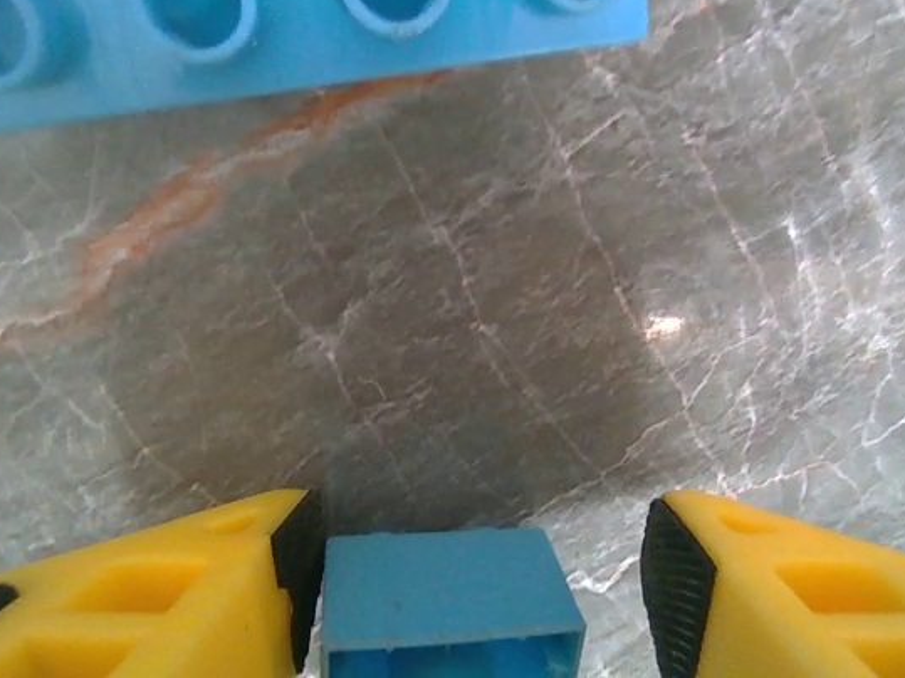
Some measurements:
After trading the spots of the larger blue brick seen at <284, 24> and the small blue brick seen at <449, 598>, which way would the larger blue brick seen at <284, 24> have moved in the picture, left or right?
right
In a depth map where nearer surfaces are rendered brighter, which of the larger blue brick seen at <284, 24> or the small blue brick seen at <449, 598> would appear darker?
the small blue brick
Would pushing the small blue brick seen at <449, 598> away from the larger blue brick seen at <284, 24> send it rightward in this image?
yes
If a flash went off at the camera, which object would its light reach last, the larger blue brick seen at <284, 24> or the small blue brick seen at <449, 598>?
the small blue brick
